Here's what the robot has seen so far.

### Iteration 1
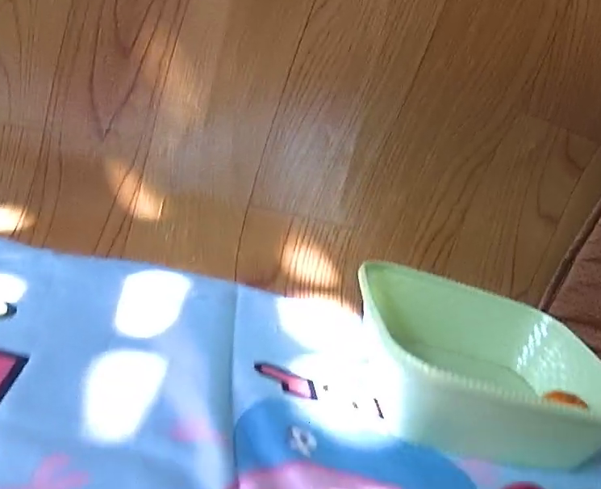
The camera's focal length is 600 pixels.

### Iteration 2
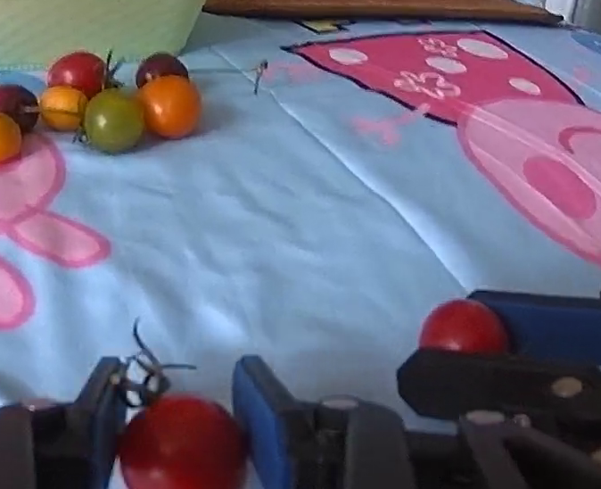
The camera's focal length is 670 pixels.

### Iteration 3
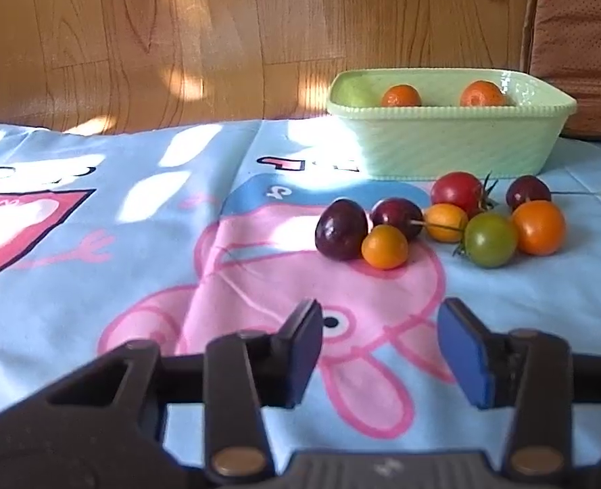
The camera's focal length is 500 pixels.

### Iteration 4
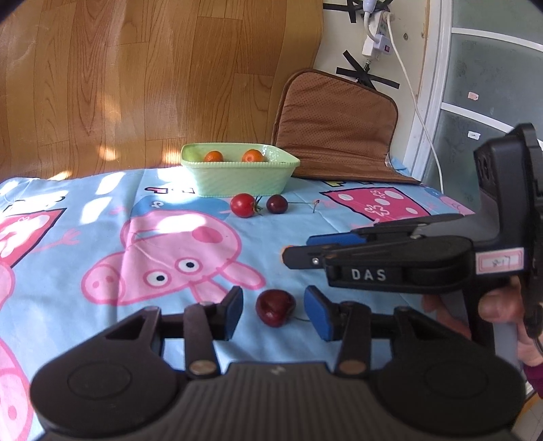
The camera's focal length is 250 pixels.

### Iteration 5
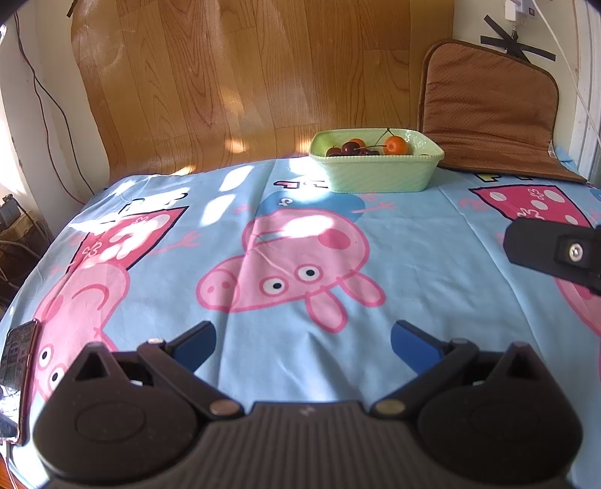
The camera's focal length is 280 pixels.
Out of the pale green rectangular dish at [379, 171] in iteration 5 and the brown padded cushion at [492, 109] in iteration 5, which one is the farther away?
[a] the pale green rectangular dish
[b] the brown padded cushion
b
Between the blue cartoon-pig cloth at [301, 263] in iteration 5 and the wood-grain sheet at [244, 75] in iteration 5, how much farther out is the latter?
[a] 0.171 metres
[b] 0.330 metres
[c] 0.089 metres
a
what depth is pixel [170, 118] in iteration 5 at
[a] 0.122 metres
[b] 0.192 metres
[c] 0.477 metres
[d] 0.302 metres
c
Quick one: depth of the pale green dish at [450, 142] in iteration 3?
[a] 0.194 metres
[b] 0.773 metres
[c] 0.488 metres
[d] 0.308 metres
d
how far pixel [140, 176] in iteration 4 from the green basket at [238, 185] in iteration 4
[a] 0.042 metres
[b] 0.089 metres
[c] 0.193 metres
c
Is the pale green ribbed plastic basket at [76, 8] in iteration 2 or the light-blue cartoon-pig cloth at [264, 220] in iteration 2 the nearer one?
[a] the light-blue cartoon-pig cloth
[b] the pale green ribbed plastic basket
a
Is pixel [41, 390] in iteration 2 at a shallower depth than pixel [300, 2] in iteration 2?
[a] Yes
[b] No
a
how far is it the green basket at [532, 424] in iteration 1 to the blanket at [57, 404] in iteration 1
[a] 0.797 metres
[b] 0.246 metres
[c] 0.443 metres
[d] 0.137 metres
b
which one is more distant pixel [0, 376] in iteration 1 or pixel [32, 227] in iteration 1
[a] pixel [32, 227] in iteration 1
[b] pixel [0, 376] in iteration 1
a
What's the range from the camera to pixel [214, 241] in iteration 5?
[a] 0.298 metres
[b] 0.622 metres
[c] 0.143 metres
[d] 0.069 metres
a
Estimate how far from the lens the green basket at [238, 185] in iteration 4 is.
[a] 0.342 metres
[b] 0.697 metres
a
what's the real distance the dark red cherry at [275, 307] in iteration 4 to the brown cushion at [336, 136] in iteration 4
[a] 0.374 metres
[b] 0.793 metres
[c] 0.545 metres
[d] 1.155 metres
c
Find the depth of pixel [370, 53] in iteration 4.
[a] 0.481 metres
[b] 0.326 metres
a
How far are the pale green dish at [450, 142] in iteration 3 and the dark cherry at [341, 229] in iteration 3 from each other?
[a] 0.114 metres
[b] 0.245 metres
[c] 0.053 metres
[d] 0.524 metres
a
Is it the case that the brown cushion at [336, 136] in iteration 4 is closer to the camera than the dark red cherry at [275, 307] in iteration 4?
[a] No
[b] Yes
a
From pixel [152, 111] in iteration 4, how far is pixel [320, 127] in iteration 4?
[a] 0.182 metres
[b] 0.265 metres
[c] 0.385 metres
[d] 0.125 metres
c
